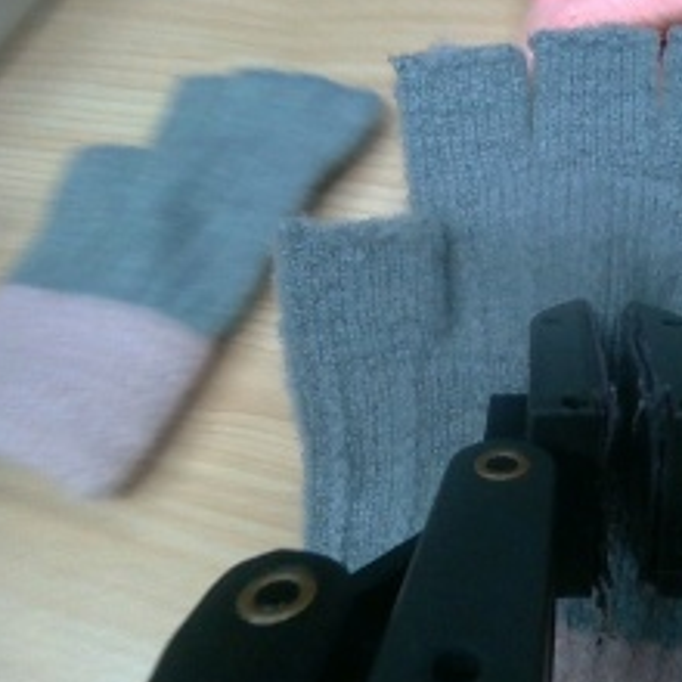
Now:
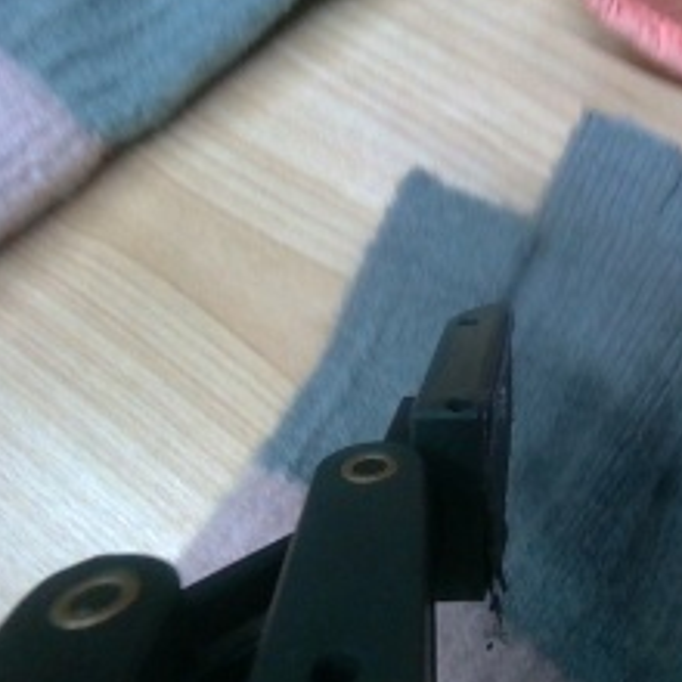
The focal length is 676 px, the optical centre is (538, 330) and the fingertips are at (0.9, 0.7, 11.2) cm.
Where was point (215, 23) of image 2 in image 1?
[261, 231]
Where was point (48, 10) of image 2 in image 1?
[140, 263]
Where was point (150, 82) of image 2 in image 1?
[232, 286]
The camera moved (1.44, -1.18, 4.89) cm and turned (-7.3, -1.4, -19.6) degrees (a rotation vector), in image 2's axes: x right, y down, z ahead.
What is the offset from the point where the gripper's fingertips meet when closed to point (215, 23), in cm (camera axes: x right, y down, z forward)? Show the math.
Same point in image 1: (261, 231)
Lens distortion: small
Corrected for the turn = (261, 231) rotated by (7.3, 1.4, 19.6) degrees = (335, 56)
Shift in x = 335 - 215 = 120 px
Pixels from centre = 335 - 538 = -203 px
Depth = (focal length × move right - pixels from centre × move ahead) / shift = (676 × 1.44 - (-203) × 4.89) / 120 = (973.44 - (-992.67)) / 120 = 1966.11 / 120 = 16.4 cm
Right of the camera = (x - centre x) × depth / focal length = (215 - 538) × 16.4 / 676 = -7.8 cm
Down from the camera = (y - centre y) × depth / focal length = (23 - 330) × 16.4 / 676 = -7.4 cm
Offset = (right, down, depth) - fingertips = (-7.8, -7.4, 16.4) - (0.9, 0.7, 11.2) = (-8.7, -8.1, 5.2) cm
Would the fingertips close on that exact spot? no
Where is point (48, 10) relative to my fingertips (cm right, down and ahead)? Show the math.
Same point in image 1: (140, 263)
Lens distortion: small
Corrected for the turn = (140, 263) rotated by (7.3, 1.4, 19.6) degrees = (210, 47)
Shift in x = 210 - 48 = 162 px
Pixels from centre = 210 - 538 = -328 px
Depth = (focal length × move right - pixels from centre × move ahead) / shift = (676 × 1.44 - (-328) × 4.89) / 162 = (973.44 - (-1603.92)) / 162 = 2577.36 / 162 = 15.9 cm
Right of the camera ≈ -11.7 cm
Down from the camera ≈ -7.6 cm
Offset = (right, down, depth) - fingertips = (-11.7, -7.6, 15.9) - (0.9, 0.7, 11.2) = (-12.6, -8.3, 4.7) cm
Would the fingertips close on that exact spot? no
